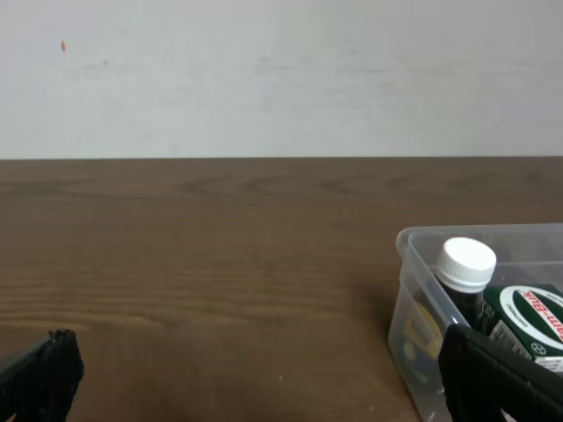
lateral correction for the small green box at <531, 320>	right
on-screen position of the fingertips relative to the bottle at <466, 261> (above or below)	below
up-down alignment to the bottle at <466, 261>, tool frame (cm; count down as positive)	5.2
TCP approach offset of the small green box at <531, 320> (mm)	119
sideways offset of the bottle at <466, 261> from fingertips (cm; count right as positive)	12.6
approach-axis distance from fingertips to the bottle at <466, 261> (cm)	11.6
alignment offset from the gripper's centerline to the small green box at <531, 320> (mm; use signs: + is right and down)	(183, 99)
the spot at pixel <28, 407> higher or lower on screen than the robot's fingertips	lower
